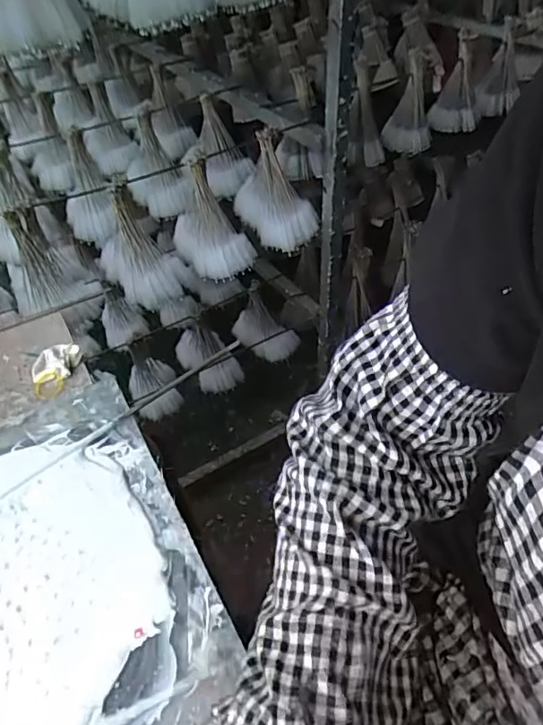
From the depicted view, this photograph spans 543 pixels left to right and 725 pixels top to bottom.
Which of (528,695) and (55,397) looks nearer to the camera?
(528,695)

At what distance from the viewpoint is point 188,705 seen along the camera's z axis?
0.346 metres

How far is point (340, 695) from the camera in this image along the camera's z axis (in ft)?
0.899

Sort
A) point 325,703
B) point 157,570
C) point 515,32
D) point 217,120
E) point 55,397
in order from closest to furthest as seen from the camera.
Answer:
point 325,703, point 157,570, point 55,397, point 217,120, point 515,32

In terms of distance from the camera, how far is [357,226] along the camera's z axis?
1423 millimetres

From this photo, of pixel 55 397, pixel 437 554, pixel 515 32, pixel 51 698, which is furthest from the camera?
pixel 515 32

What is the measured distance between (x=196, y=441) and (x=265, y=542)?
1.074 ft

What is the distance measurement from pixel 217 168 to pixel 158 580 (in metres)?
0.881

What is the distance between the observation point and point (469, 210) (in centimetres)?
25.4

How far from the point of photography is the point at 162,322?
4.163 feet

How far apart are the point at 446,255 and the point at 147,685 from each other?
13.28 inches

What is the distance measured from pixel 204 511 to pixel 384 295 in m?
0.879

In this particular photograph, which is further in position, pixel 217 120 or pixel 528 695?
pixel 217 120

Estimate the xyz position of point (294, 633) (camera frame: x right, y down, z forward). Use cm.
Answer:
(1.3, 15.4, 29.7)

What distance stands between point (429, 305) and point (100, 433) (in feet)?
1.141

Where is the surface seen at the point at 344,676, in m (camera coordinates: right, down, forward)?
(0.040, 0.170, 0.284)

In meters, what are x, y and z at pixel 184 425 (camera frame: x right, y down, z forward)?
(-0.222, 0.160, 1.324)

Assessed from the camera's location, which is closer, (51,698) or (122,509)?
(51,698)

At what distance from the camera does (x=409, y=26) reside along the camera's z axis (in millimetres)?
1296

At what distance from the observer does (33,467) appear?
47.6 cm

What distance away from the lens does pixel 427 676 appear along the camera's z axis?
0.401 meters

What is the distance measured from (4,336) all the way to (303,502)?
448mm

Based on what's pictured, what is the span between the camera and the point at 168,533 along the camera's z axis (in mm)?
433
